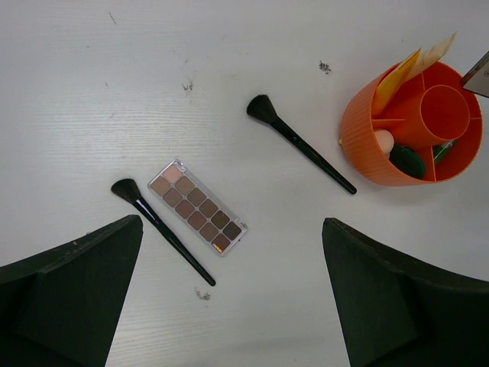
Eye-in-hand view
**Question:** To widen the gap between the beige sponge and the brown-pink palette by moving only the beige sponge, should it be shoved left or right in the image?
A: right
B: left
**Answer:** A

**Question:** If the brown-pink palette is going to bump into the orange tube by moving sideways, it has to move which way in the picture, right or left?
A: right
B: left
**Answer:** A

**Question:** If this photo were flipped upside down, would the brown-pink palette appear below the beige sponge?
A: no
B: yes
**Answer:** A

